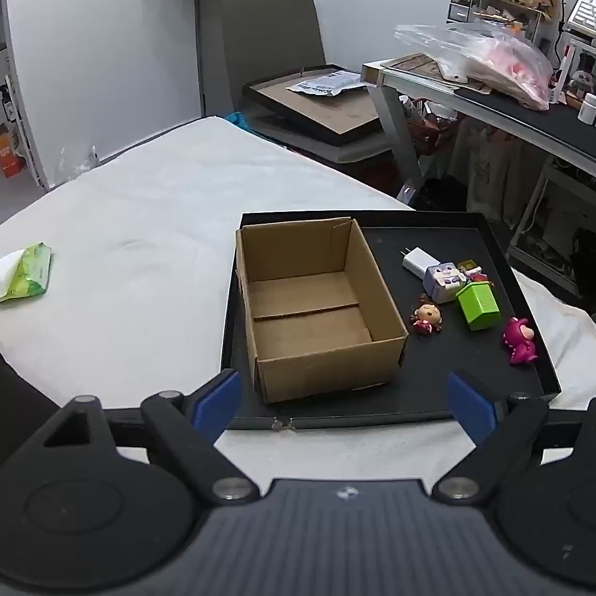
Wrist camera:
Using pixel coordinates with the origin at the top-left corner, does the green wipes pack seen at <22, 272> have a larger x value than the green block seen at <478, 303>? no
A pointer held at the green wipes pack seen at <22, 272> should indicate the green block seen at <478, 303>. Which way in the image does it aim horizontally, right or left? right
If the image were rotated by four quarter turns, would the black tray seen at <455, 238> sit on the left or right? right
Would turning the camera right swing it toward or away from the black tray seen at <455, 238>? toward
